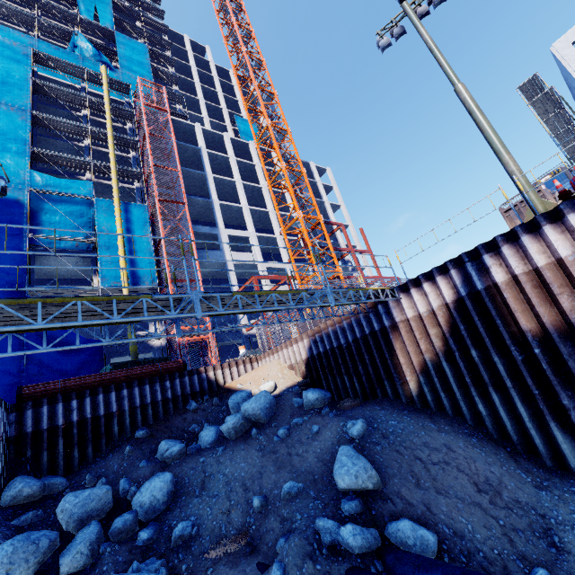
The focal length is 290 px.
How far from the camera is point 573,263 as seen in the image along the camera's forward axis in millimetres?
7055

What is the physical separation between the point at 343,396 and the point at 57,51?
46.6m

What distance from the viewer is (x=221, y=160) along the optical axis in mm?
38344

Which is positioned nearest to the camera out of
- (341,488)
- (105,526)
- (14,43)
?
(341,488)

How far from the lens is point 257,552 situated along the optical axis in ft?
23.9

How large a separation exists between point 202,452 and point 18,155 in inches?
1007

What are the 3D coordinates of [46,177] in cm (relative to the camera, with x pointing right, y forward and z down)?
(-1846, 2200, -842)

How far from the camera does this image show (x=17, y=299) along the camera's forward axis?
14.4 ft

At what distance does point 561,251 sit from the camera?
7.22 metres

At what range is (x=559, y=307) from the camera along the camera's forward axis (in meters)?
7.32

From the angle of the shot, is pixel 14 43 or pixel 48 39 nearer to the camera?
pixel 14 43

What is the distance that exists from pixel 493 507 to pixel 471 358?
3.79 m

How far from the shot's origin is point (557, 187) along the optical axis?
7.76 meters

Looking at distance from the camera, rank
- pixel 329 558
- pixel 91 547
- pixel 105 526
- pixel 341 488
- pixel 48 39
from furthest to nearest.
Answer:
1. pixel 48 39
2. pixel 105 526
3. pixel 91 547
4. pixel 341 488
5. pixel 329 558

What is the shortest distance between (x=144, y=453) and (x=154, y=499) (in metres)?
3.62

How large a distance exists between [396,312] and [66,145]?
1281 inches

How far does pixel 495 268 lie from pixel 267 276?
2084 centimetres

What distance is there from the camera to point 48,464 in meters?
11.7

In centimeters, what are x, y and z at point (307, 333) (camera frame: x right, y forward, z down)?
(106, 1505, 242)

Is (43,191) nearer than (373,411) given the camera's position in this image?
No

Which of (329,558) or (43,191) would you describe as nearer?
(329,558)

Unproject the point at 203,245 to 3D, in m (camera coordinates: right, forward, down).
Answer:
(-9.93, 34.00, -4.94)

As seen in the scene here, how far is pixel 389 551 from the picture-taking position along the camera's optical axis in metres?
5.93
